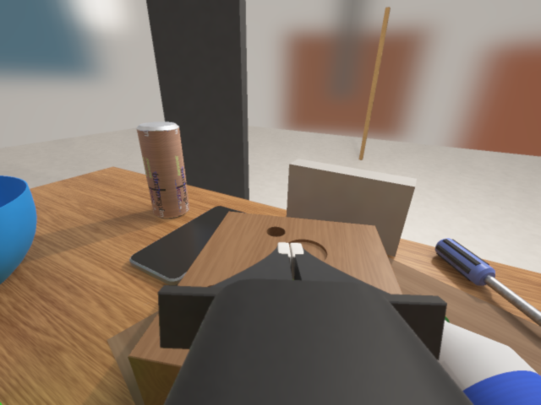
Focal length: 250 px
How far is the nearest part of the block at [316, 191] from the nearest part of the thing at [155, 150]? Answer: approx. 0.154m
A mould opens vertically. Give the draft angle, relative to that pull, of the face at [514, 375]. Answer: approx. 88 degrees
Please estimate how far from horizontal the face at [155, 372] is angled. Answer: approx. 90 degrees
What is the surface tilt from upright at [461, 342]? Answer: approx. 55 degrees
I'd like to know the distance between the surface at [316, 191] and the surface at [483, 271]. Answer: approx. 0.189m
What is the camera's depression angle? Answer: approx. 25 degrees
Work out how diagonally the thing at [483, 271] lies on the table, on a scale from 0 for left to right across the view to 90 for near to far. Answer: approx. 81 degrees
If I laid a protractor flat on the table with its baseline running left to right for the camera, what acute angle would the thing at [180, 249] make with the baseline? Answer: approx. 61 degrees
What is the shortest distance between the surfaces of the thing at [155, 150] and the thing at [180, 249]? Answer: approx. 0.027m
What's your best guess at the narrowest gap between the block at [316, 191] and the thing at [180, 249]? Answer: approx. 0.044m
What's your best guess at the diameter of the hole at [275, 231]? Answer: approx. 0.018m
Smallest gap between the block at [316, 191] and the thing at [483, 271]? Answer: approx. 0.039m
